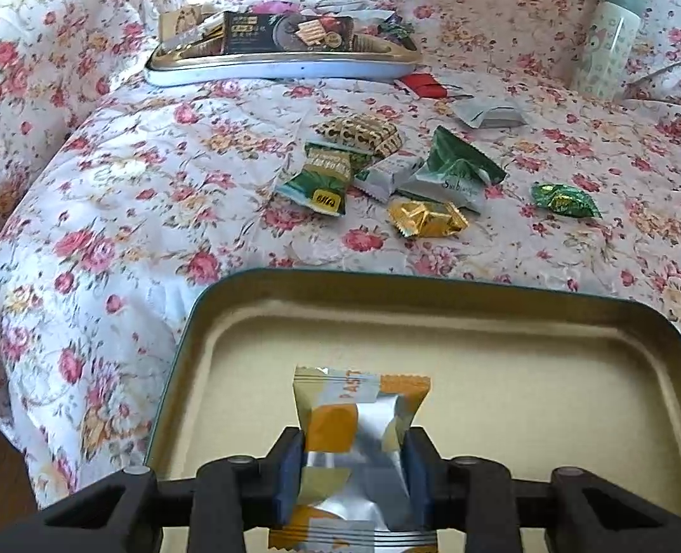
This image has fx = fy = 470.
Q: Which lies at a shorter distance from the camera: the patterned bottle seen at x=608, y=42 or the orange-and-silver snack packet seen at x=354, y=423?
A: orange-and-silver snack packet
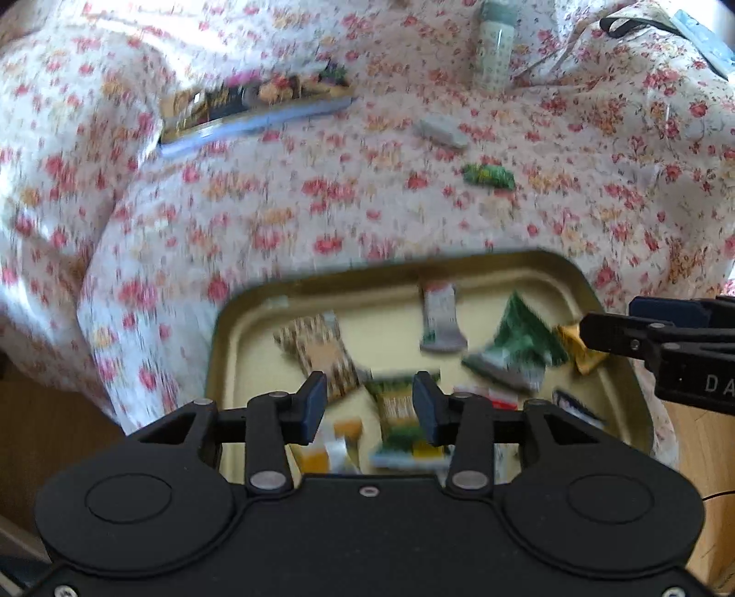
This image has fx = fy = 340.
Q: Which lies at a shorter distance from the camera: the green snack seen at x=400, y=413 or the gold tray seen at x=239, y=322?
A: green snack
